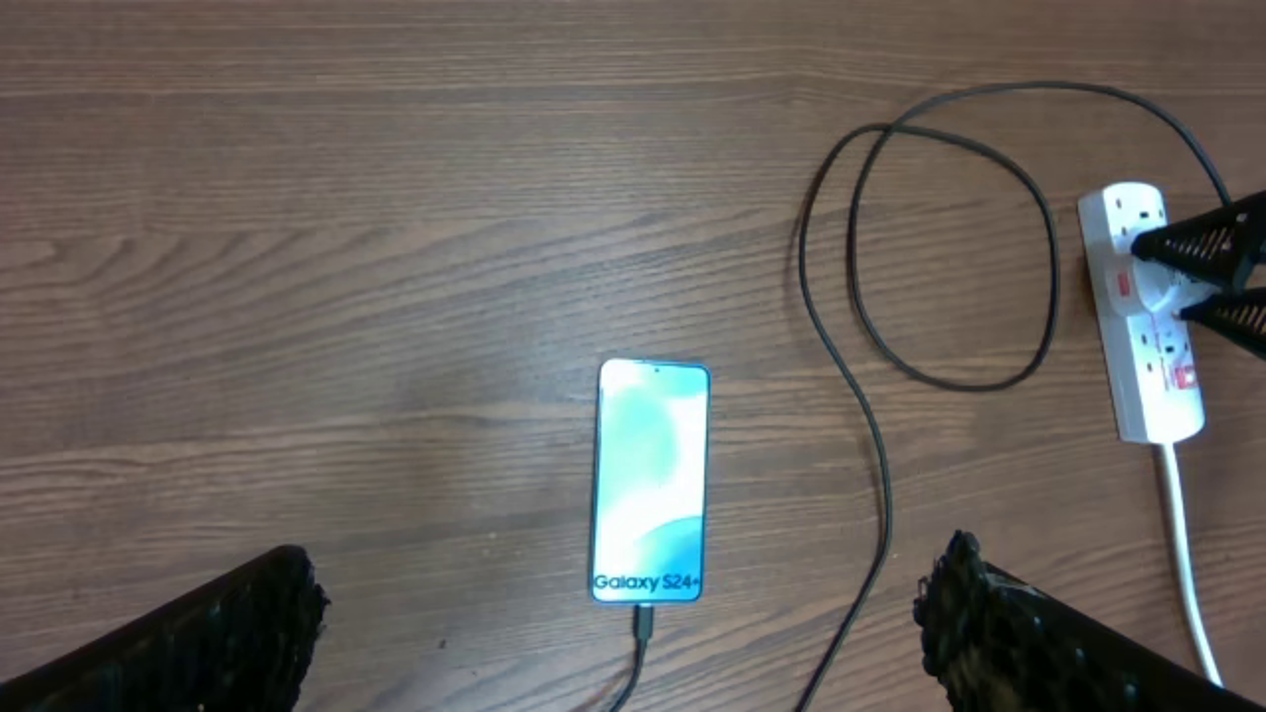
<question>Sorting detections by x descending, would the white plug come before or after an object sitting exactly at the image centre?</question>
<answer>Before.</answer>
<question>If the white plug were pushed to the right in the image, would it end up nearer the photo's centre?</question>
<answer>No.</answer>
